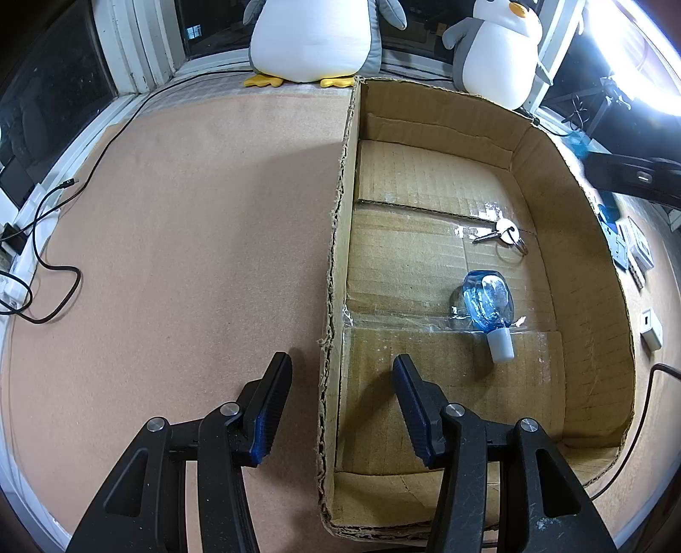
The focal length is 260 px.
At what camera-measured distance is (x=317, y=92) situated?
0.25 meters

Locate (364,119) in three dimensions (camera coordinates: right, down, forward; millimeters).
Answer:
(19, -145, 189)

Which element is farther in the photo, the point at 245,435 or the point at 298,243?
the point at 298,243

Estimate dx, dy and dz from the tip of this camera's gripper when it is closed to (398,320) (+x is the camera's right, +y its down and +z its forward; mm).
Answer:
(31, -18, 12)

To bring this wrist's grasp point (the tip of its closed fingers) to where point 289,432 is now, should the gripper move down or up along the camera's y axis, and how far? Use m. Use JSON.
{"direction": "down", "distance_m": 0.039}

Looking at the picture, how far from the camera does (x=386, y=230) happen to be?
16.6cm

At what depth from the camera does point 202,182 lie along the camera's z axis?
0.18 m

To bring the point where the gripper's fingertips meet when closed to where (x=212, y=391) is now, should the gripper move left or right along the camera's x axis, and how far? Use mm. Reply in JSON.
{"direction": "left", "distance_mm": 72}

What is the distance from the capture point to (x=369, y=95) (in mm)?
169

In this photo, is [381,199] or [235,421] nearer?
[235,421]

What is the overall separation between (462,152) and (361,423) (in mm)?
234

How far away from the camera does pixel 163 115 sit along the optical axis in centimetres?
24.4

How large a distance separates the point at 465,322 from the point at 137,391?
8.20 inches

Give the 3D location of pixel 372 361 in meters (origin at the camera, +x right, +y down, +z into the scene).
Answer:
(0.015, 0.037, 0.132)

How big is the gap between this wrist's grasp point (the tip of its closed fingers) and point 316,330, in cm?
2.2

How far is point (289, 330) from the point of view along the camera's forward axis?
142mm

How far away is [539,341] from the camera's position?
13.7cm

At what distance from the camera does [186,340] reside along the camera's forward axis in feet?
0.44

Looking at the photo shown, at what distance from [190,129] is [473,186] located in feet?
0.98

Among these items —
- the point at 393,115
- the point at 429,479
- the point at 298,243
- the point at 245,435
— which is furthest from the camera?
the point at 393,115

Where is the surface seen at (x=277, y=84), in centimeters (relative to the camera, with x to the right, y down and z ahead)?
(-8.6, -27.1, 26.1)

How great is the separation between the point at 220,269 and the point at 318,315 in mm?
70

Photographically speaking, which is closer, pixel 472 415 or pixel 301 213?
pixel 472 415

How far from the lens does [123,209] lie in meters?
0.17

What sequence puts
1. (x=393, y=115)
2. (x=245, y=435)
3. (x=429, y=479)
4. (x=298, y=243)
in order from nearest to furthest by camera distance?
1. (x=245, y=435)
2. (x=429, y=479)
3. (x=298, y=243)
4. (x=393, y=115)

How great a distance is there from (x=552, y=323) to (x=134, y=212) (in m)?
0.35
